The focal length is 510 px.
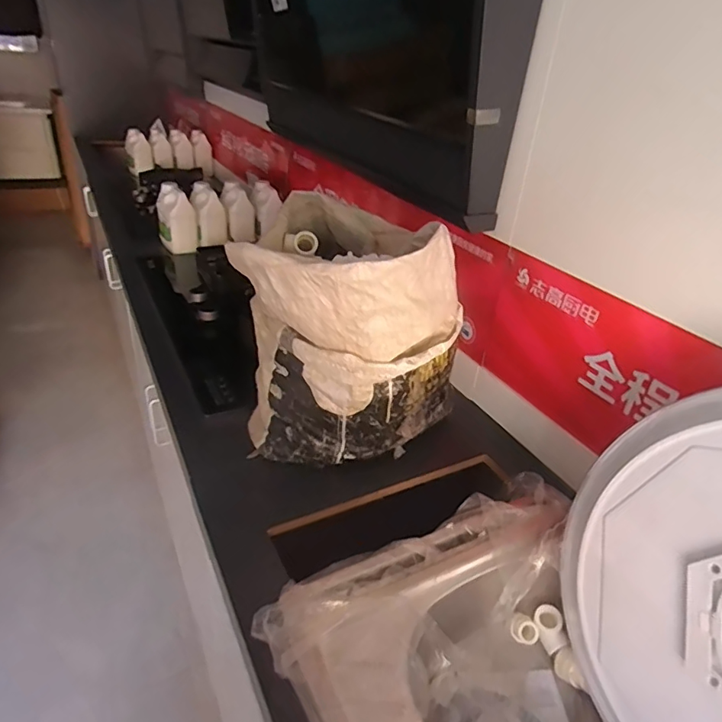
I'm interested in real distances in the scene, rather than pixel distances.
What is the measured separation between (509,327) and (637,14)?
0.441 metres

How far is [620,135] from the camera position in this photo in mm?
717

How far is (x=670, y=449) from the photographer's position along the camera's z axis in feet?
1.712

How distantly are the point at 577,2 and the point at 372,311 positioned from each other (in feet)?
1.525

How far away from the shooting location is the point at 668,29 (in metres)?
0.641

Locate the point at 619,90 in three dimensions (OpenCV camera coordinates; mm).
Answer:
(349, -365, 688)

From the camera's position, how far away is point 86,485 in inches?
72.10

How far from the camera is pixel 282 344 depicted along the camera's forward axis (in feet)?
2.146

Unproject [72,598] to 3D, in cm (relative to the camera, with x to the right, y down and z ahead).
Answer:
(-81.2, 66.8, 143.3)

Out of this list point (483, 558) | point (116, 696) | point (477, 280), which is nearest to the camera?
point (483, 558)

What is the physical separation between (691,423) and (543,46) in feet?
1.645

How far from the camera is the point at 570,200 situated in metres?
0.766

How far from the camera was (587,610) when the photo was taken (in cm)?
58.0

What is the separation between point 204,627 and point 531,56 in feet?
4.801

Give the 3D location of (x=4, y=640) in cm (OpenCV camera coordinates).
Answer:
(-91.6, 71.8, 130.9)

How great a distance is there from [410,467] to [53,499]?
4.920ft

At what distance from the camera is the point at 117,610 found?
141.5cm

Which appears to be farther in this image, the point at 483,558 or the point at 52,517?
the point at 52,517

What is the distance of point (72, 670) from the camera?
1275 mm

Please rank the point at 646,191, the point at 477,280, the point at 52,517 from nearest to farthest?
the point at 646,191
the point at 477,280
the point at 52,517

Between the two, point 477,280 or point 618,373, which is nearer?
point 618,373

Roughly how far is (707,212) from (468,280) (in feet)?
1.161

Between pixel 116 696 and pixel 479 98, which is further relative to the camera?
pixel 116 696
